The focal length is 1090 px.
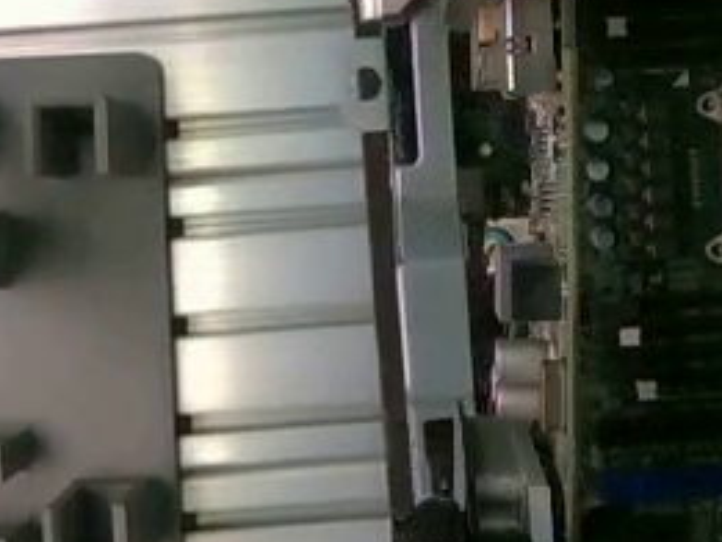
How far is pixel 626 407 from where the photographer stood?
0.416 metres

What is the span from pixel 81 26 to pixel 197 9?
0.047m

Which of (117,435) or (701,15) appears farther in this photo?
(117,435)

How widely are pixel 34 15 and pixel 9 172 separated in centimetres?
6.4

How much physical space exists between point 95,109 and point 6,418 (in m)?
0.135

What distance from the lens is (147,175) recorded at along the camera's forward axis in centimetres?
44.1

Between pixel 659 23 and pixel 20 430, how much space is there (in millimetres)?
297

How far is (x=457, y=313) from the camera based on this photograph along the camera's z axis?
270mm

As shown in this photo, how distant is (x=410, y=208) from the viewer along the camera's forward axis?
0.283 meters

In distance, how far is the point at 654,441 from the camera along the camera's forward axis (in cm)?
41.6

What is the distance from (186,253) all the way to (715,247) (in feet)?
0.685

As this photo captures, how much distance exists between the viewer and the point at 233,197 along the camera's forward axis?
0.443 m

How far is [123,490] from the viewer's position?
0.434 m

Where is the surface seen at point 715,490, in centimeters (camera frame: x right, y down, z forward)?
(13.7, 8.5, 41.5)

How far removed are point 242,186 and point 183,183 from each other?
0.024m

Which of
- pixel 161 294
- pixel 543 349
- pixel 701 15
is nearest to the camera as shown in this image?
pixel 543 349

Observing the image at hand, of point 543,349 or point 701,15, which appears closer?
point 543,349

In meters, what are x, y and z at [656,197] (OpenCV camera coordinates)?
(0.112, -0.028, 0.404)

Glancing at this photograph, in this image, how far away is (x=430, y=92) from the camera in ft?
0.930

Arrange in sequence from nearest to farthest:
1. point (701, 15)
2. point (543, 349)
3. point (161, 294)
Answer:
point (543, 349), point (701, 15), point (161, 294)

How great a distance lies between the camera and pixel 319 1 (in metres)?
0.434

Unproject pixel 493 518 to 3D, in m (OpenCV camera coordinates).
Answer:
(0.018, 0.033, 0.144)

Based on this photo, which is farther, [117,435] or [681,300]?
[117,435]
